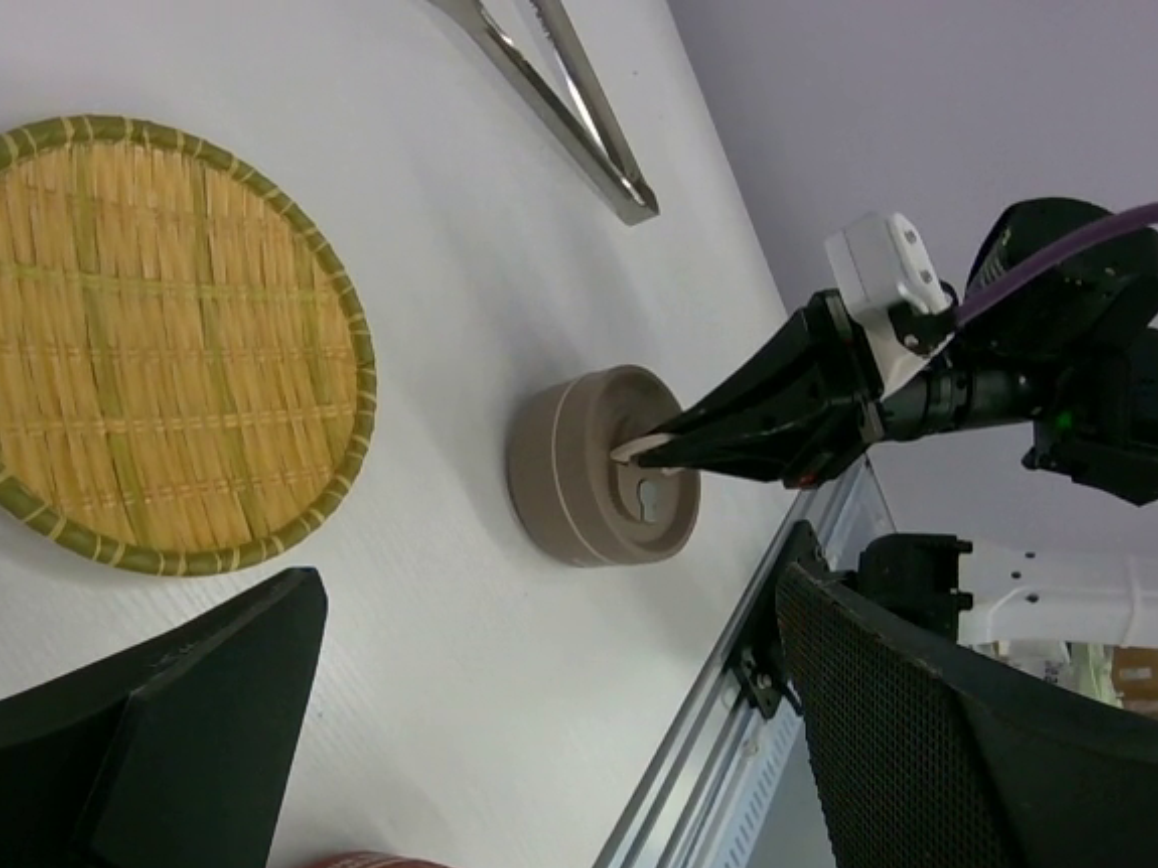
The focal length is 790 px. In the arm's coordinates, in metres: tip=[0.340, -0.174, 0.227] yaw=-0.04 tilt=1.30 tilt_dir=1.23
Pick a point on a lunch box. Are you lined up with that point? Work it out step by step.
Lunch box: pixel (568, 484)
Going straight down, the gripper lands at: (132, 652)
Gap right in the image ≈ 0.201 m
Gap up in the image ≈ 0.102 m
Image right, in the arm's axes = (cos(yaw), sin(yaw)) = (cos(-0.04), sin(-0.04)) = (0.999, -0.040)
Image up, in the arm's axes = (-sin(yaw), cos(yaw)) = (0.040, 0.999)
Move = gap right × image right + gap up × image up = 0.201 × (0.999, -0.040) + 0.102 × (0.040, 0.999) = (0.205, 0.094) m
Goal = tip + move = (0.340, -0.174) + (0.205, 0.094) = (0.545, -0.080) m
Length of the move = √(0.205² + 0.094²) = 0.226 m
Lined up (within 0.02 m)? 0.226 ≥ 0.02, so no
